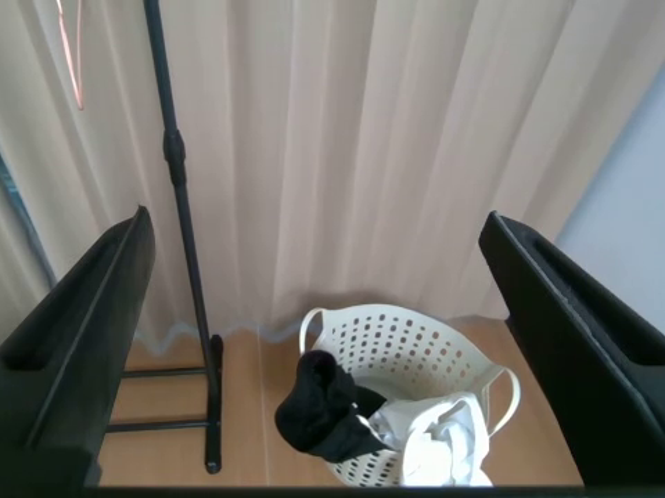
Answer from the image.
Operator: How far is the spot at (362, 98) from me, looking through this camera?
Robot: Somewhere near 0.91 m.
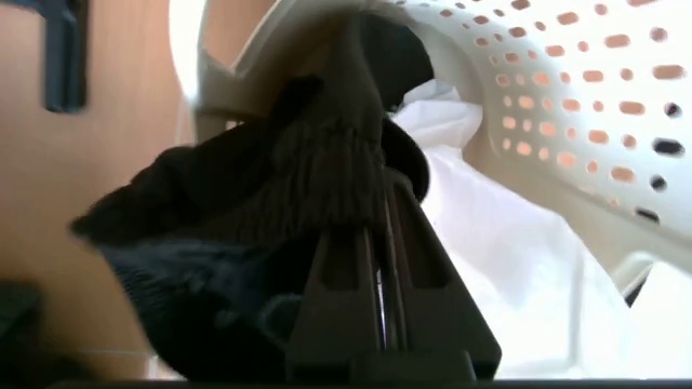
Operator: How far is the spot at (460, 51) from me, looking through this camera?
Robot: Somewhere near 0.47 m.
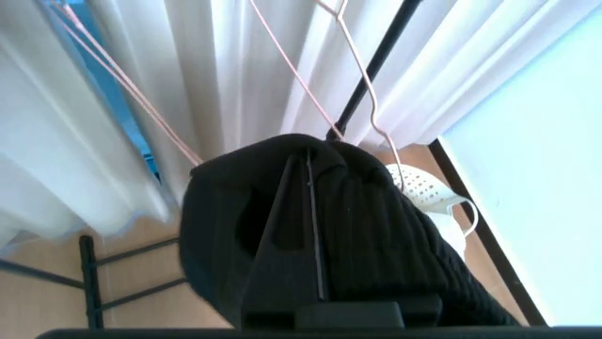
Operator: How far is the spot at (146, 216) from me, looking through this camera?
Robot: Somewhere near 1.27 m.
